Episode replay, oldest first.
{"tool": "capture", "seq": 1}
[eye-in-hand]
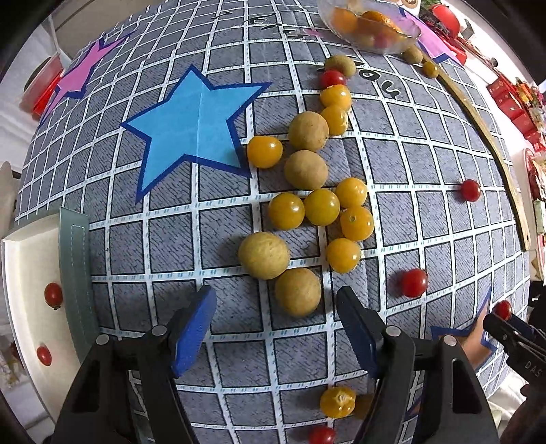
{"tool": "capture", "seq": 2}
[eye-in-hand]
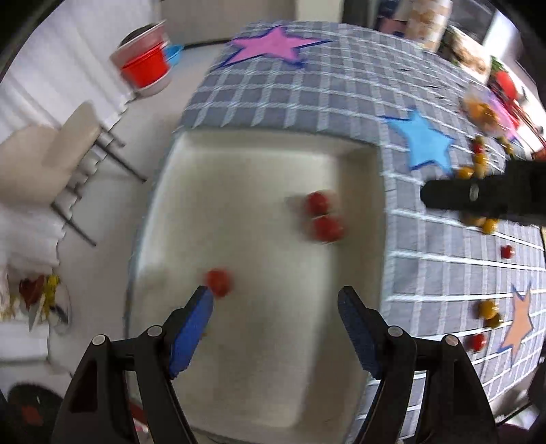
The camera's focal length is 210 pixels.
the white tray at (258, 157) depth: 210 millimeters
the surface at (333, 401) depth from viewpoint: 143 millimeters
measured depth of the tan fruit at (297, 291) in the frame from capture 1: 108 millimeters
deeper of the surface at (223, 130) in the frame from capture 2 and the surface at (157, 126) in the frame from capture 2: the surface at (157, 126) in the frame from capture 2
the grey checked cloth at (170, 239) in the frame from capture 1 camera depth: 125 millimeters
